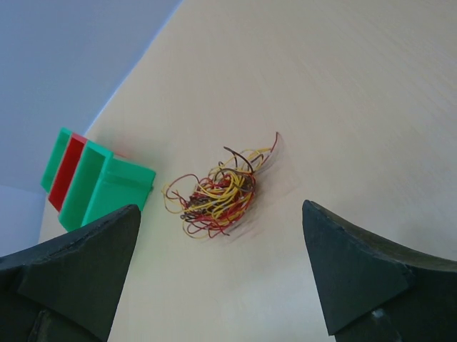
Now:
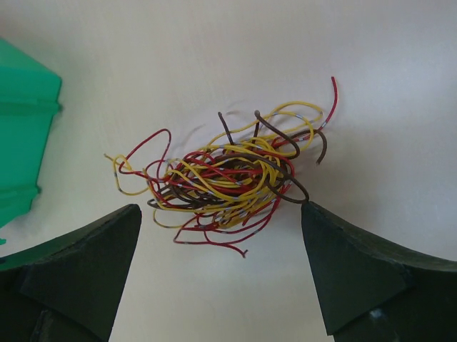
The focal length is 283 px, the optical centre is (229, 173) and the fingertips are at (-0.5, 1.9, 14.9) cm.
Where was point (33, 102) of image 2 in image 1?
[138, 181]
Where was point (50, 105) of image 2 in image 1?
[147, 185]
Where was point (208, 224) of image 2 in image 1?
[210, 222]
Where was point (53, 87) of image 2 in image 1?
[150, 176]
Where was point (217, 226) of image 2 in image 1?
[214, 222]
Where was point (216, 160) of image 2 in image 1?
[212, 180]
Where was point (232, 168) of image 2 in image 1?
[219, 182]
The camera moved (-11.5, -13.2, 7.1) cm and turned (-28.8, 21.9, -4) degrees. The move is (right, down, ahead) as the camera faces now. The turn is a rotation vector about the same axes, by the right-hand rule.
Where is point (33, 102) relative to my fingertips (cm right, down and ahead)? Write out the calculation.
Match in image 1: (138, 181)
Lens distortion: small
With the camera's turn undone = (138, 181) rotated by (28.8, -21.9, 4) degrees = (-31, -8)
Disparity in y = -8 - 102 = -110 px
Pixels from centre = -8 - 173 = -181 px
Depth = (focal length · move down - pixels from centre · move ahead) / disparity = (283 · (-13.2) - (-181) · 7.1) / (-110) = (-3735.6 - (-1285.1)) / (-110) = -2450.5 / (-110) = 22.3 cm
Right of the camera ≈ -15.7 cm
Down from the camera ≈ -5.7 cm
Offset = (right, down, depth) - fingertips = (-15.7, -5.7, 22.3) - (-0.5, 1.9, 14.9) = (-15.2, -7.6, 7.4) cm
Between the fingers? no
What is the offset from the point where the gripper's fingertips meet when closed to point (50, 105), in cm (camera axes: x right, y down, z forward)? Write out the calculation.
Match in image 1: (147, 185)
Lens distortion: small
With the camera's turn undone = (147, 185) rotated by (28.8, -21.9, 4) degrees = (-13, 1)
Disparity in y = 1 - 105 = -104 px
Pixels from centre = 1 - 173 = -172 px
Depth = (focal length · move down - pixels from centre · move ahead) / disparity = (283 · (-13.2) - (-172) · 7.1) / (-104) = (-3735.6 - (-1221.2)) / (-104) = -2514.4 / (-104) = 24.2 cm
Right of the camera ≈ -15.6 cm
Down from the camera ≈ -5.9 cm
Offset = (right, down, depth) - fingertips = (-15.6, -5.9, 24.2) - (-0.5, 1.9, 14.9) = (-15.1, -7.8, 9.3) cm
Between the fingers? no
